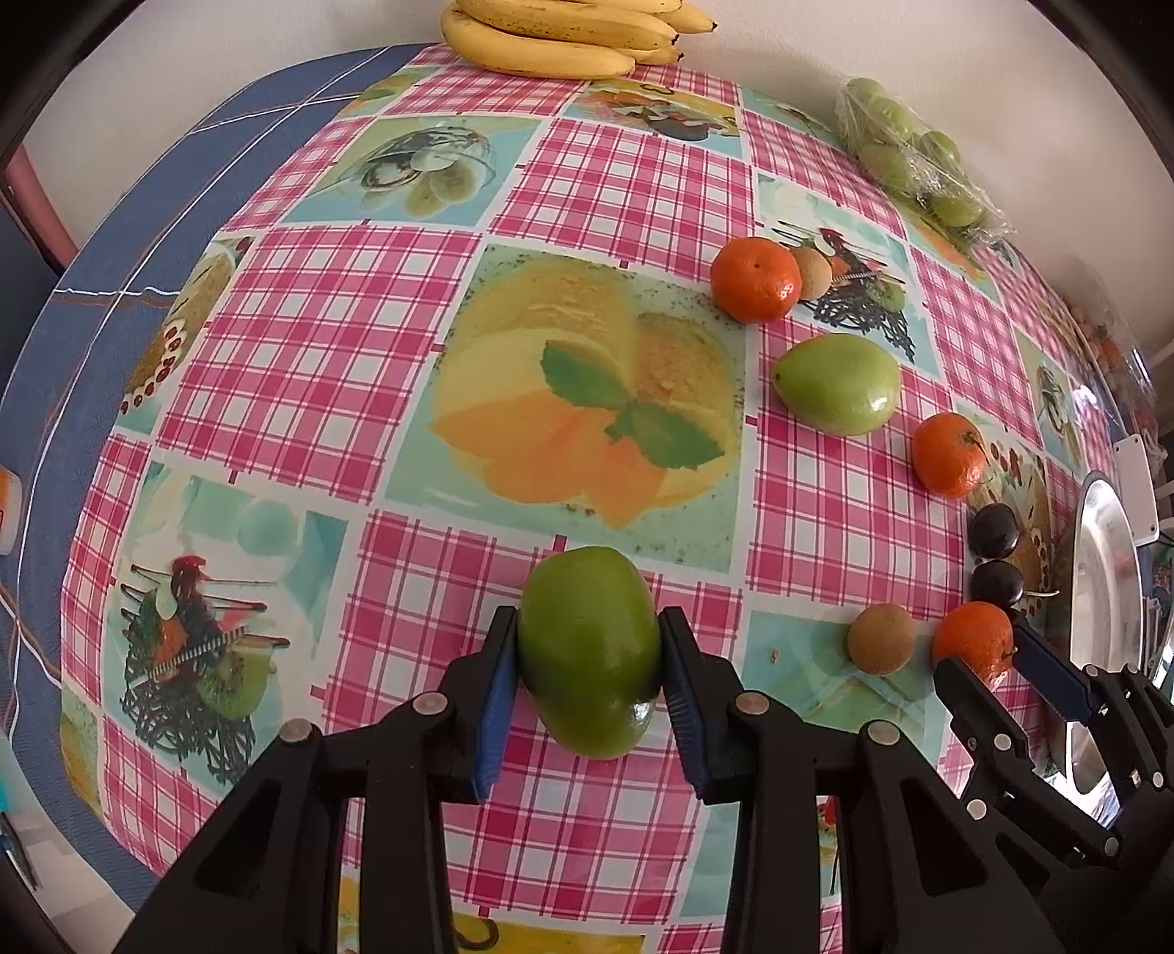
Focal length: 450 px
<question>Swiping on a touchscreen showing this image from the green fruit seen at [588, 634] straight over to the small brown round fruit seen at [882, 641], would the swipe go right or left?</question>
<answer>right</answer>
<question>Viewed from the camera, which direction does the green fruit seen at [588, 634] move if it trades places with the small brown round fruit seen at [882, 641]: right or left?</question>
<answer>right</answer>
